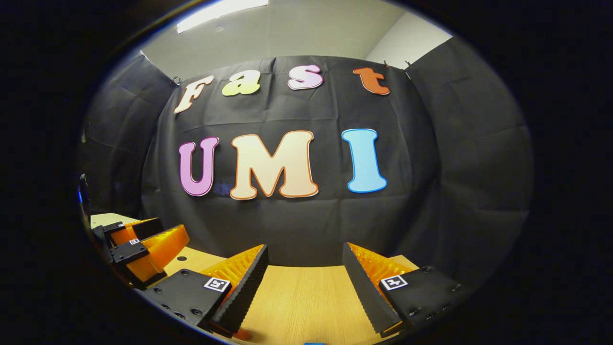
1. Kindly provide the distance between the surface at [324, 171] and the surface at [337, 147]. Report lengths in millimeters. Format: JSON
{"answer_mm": 111}
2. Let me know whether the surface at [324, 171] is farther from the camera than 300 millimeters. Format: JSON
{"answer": true}
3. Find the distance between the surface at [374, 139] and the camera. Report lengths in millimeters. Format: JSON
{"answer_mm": 549}
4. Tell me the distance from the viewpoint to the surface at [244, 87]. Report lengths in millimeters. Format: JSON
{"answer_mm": 580}
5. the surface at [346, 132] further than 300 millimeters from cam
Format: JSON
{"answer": true}
